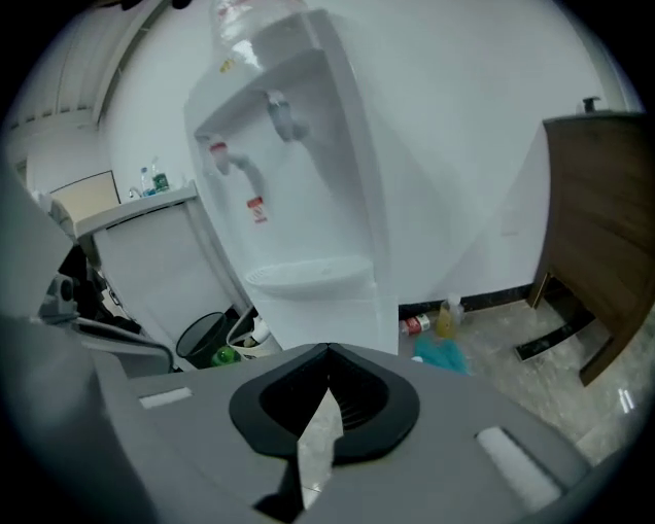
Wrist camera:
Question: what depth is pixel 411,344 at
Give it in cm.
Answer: around 47.8 centimeters

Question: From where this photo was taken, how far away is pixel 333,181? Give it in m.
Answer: around 0.188 meters

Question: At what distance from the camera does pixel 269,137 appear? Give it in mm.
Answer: around 179 millimeters

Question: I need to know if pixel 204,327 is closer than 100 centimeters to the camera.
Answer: yes

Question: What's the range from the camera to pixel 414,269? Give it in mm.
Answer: around 476 millimeters

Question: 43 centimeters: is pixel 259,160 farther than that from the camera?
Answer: no

